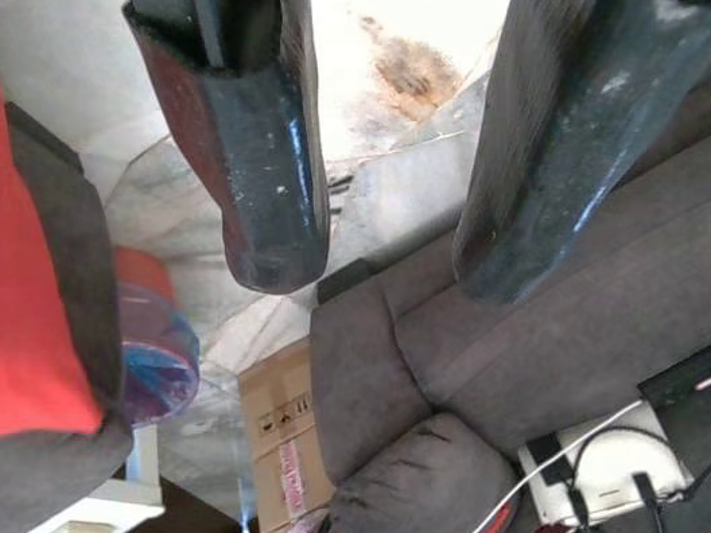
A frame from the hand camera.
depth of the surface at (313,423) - 1206 mm.
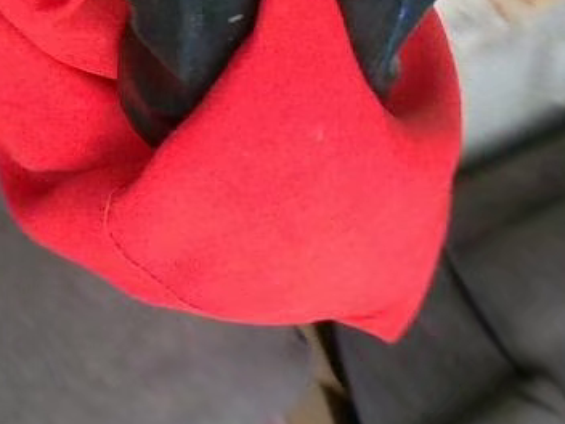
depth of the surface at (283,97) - 64 mm.
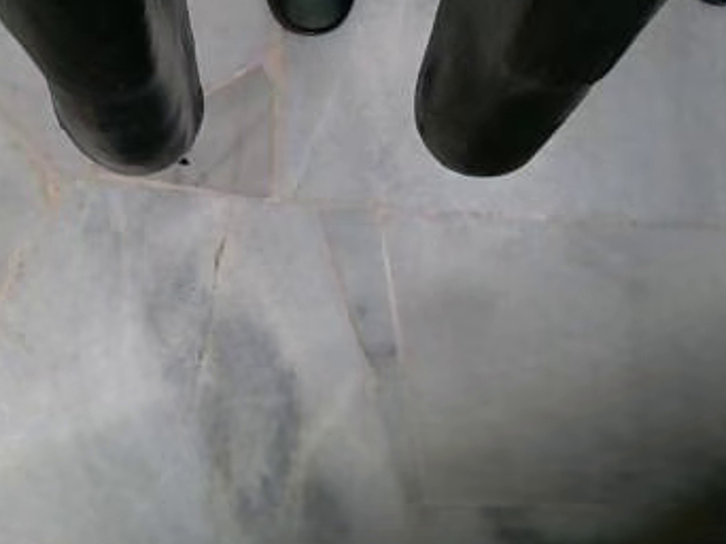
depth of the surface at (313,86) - 617 mm.
